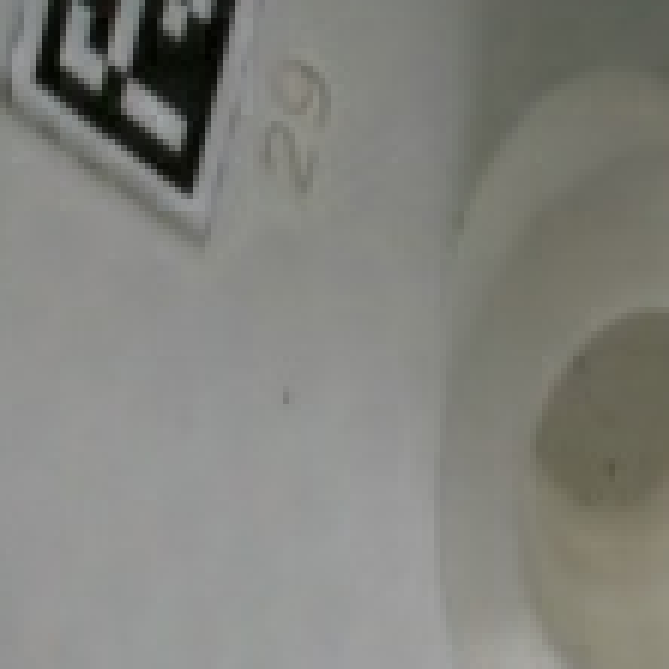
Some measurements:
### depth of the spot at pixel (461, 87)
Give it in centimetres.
11.6

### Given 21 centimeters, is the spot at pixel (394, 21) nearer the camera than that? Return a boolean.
true

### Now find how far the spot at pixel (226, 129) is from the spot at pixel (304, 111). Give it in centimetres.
1.0

